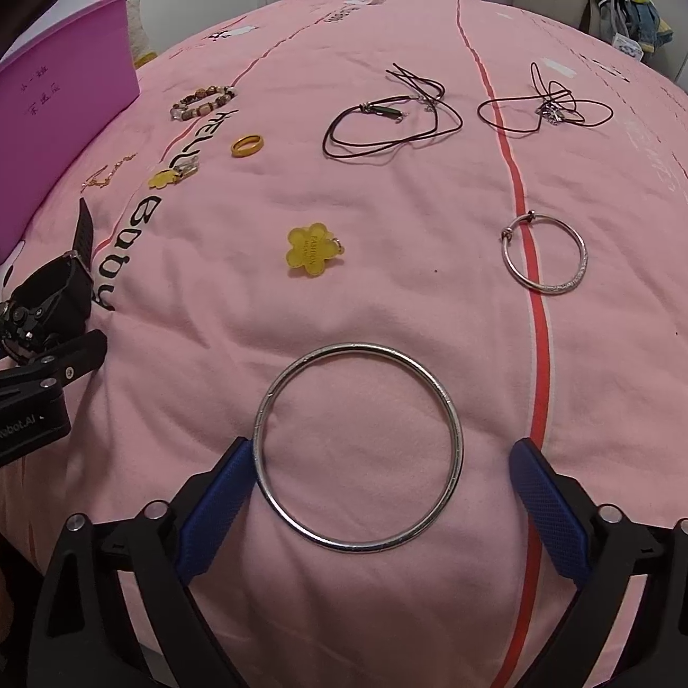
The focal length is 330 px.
Width-wise, the small yellow charm at (315,244) comes in at 2.1 centimetres.
The image puts the pink quilt at (659,385) at a depth of 10.9 centimetres.
